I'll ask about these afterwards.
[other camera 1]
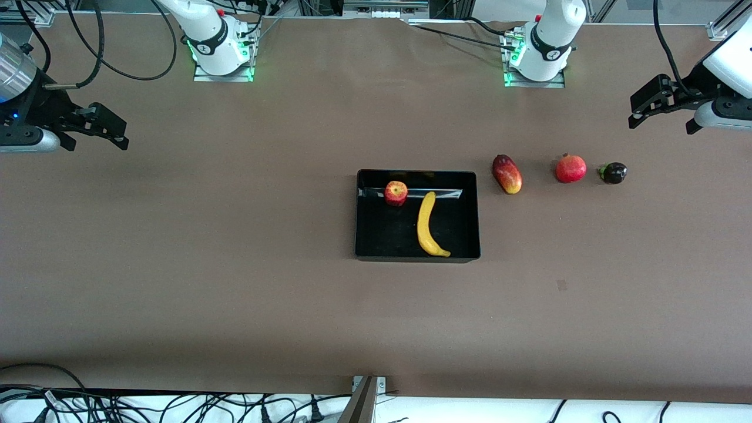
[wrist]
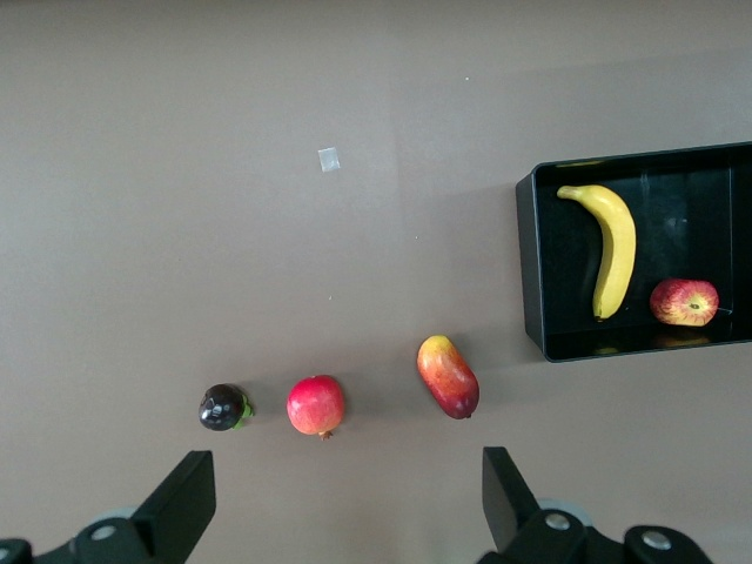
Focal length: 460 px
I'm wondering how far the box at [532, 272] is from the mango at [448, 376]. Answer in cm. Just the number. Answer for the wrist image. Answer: 17.5
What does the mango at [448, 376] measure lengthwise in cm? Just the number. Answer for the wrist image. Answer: 11.8
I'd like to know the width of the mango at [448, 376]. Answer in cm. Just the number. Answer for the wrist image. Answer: 6.4
